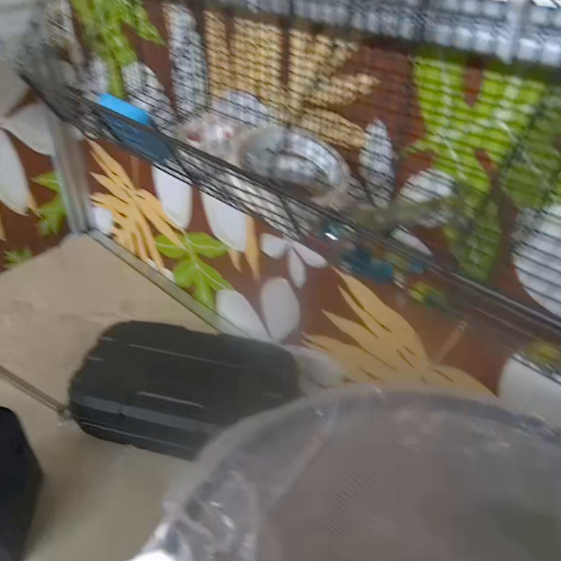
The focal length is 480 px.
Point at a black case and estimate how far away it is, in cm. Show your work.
Position in the image: (165, 385)
Edges: (172, 455), (195, 332)
Apparent span = sqrt((195 - 172)**2 + (455 - 332)**2) = 125 px
Physical span ~ 13.8 cm
Distance from the camera = focal length * physical span / apparent span = 480 * 13.8 / 125 = 53.0 cm
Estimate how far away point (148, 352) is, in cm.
55.5
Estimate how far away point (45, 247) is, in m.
0.911
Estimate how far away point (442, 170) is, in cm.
37.5
